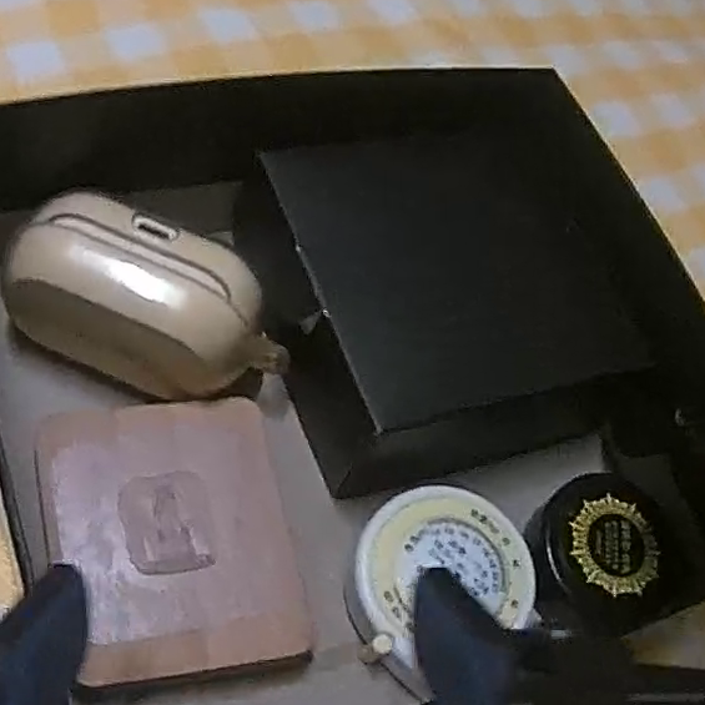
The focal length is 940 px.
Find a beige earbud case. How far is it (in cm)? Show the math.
Pixel: (131, 295)
Opposite edges: (8, 245), (280, 361)
Size in pixels = sqrt((280 - 8)**2 + (361 - 245)**2) = 296 px
True size ~ 8.3 cm
Distance = focal length * true size / size in pixels = 940 * 8.3 / 296 = 26.4 cm
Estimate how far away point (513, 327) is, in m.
0.255
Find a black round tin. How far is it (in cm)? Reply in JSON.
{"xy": [607, 544], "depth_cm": 25.6}
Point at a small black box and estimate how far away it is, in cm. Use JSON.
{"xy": [451, 295], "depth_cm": 25.7}
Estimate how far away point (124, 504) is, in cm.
23.5
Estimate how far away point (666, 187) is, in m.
0.364
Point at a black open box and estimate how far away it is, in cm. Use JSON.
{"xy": [131, 104], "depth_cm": 25.3}
